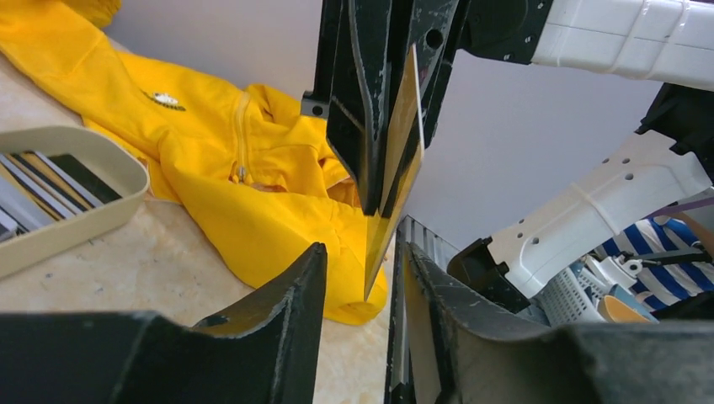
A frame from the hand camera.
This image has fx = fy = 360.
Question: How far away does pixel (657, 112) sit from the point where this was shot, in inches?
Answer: 13 inches

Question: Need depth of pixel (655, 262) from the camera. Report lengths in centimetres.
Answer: 117 centimetres

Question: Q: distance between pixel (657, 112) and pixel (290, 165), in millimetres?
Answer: 399 millimetres

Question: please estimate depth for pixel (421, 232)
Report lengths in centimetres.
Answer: 73 centimetres

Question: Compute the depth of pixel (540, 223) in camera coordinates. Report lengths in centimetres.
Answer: 38 centimetres

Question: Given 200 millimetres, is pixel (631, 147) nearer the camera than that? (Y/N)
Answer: N

